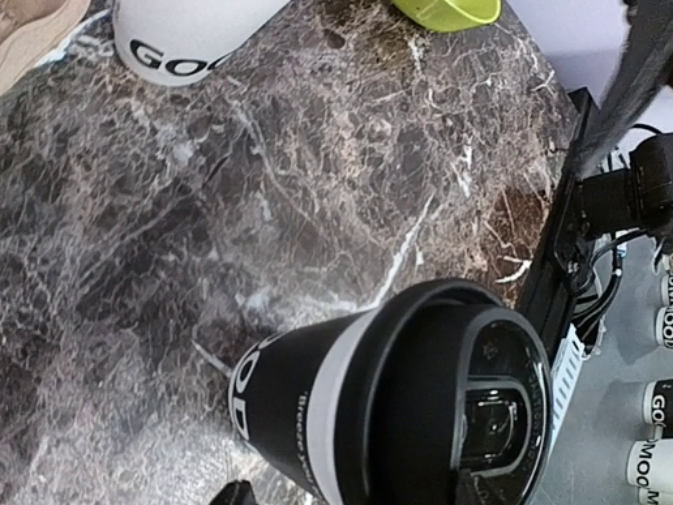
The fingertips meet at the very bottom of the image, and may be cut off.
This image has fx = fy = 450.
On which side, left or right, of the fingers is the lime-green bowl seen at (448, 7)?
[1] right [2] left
1
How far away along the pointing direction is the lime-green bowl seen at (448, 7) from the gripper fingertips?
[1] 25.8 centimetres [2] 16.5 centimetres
1
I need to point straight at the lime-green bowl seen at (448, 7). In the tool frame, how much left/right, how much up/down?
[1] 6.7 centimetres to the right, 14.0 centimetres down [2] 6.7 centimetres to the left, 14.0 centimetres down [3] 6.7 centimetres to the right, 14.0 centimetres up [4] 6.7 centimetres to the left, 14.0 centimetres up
3
